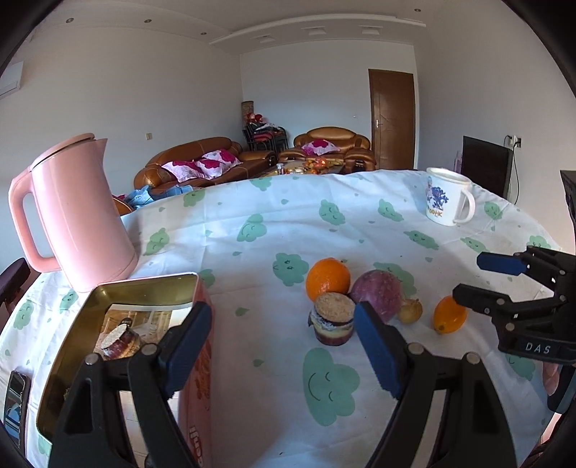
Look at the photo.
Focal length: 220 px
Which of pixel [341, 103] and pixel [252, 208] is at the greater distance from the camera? Pixel [341, 103]
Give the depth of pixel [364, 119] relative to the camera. 11.2 ft
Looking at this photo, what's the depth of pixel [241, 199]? 1.3 ft
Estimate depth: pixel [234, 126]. 12.4 ft
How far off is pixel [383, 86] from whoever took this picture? 9.7 ft
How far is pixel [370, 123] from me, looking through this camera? 11.3 ft
